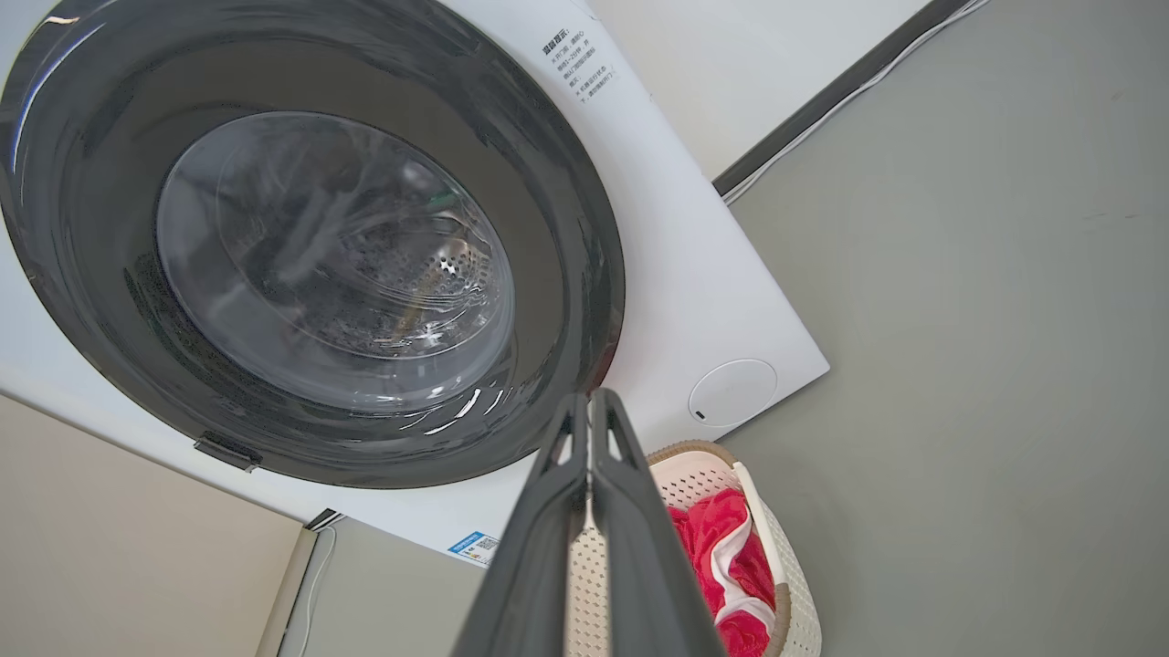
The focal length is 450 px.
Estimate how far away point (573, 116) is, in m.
0.35
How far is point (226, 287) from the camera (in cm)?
43.0
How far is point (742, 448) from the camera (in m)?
0.60
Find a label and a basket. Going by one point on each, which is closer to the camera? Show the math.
Label: at (586, 69), depth ~ 33.3 cm
Basket: at (696, 468), depth ~ 49.4 cm
Compare the depths: 33.3 < 49.4
Closer to the camera: label
